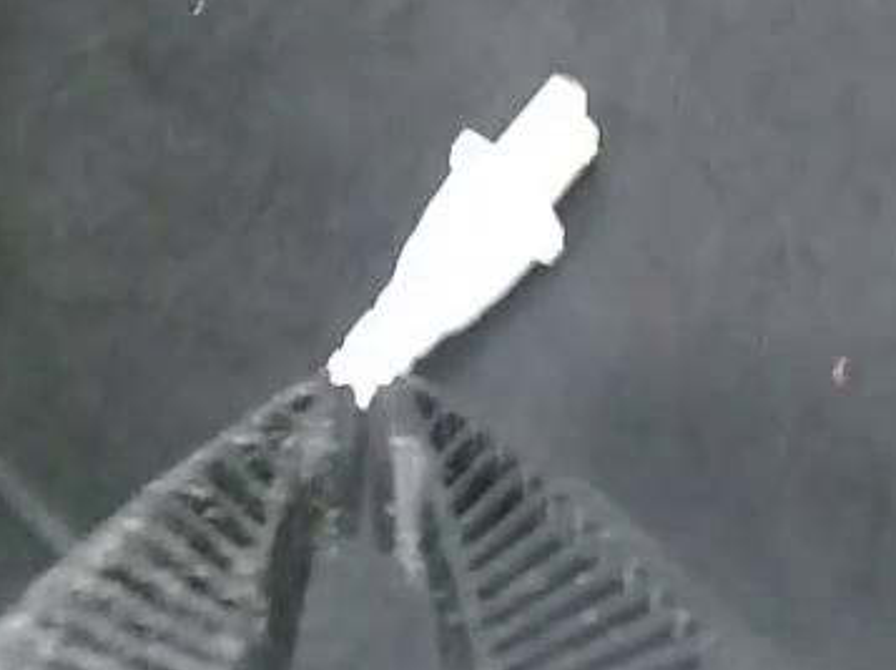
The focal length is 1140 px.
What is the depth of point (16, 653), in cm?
8.8
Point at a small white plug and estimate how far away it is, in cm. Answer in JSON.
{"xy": [483, 239], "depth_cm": 16.7}
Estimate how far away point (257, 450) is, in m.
0.12
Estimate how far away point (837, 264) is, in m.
0.17
